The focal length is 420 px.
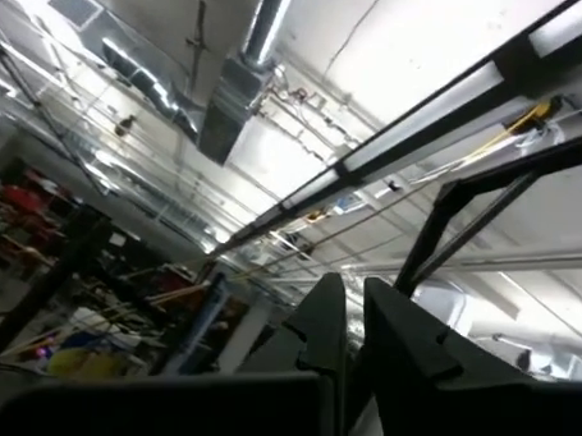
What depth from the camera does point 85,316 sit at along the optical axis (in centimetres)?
133.6

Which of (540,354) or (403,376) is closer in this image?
(403,376)

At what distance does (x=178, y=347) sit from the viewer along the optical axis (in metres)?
1.045

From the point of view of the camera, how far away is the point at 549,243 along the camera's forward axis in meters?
2.896

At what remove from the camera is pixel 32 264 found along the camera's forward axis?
5.004 m

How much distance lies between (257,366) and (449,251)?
772 mm

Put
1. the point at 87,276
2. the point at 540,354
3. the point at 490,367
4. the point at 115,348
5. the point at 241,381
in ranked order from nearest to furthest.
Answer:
the point at 241,381 → the point at 490,367 → the point at 87,276 → the point at 115,348 → the point at 540,354

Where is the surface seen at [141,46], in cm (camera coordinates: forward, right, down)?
(322.5, -113.0, -130.1)

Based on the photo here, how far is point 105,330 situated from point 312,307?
4.818 ft

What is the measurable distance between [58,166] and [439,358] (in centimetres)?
599.7

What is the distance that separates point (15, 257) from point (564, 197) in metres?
5.472

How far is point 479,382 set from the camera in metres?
0.055

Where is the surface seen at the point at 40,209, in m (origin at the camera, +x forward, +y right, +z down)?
(5.080, -2.949, -0.105)

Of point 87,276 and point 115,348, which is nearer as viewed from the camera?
point 87,276

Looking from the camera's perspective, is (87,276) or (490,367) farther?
(87,276)

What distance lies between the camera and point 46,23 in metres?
3.563

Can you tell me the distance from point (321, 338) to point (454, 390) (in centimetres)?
2.4

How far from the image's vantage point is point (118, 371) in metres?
1.410

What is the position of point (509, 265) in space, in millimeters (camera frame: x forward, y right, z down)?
(3218, 1769, 383)

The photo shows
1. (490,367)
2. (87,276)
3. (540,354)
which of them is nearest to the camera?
(490,367)

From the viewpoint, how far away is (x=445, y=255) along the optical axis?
30.44 inches

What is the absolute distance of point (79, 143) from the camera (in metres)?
5.129

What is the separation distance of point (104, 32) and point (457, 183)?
318.8cm
